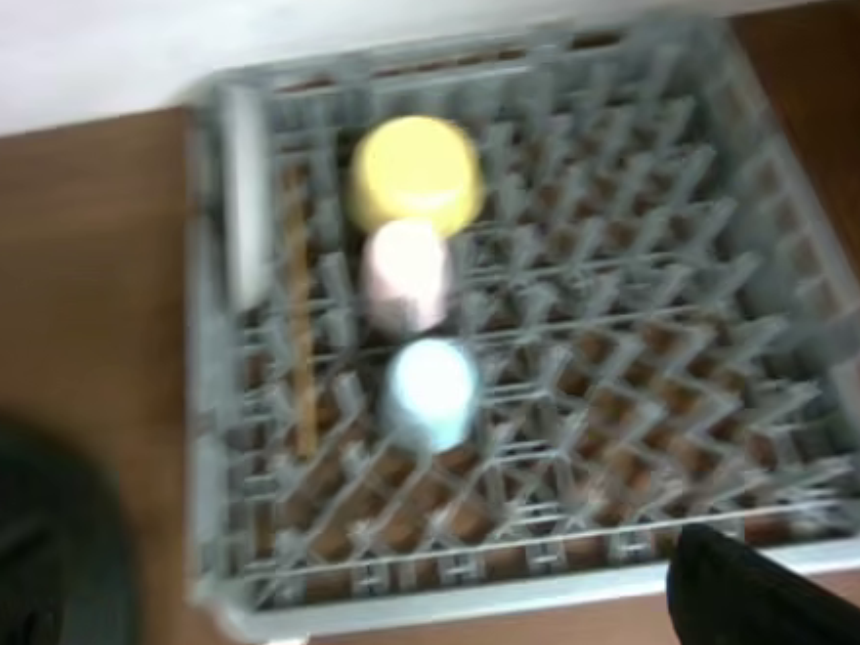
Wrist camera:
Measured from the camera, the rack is 53.8 centimetres away.
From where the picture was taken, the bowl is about 53.6 centimetres away.
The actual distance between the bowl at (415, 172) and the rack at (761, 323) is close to 32.2 centimetres.
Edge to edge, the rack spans 49.7 centimetres.
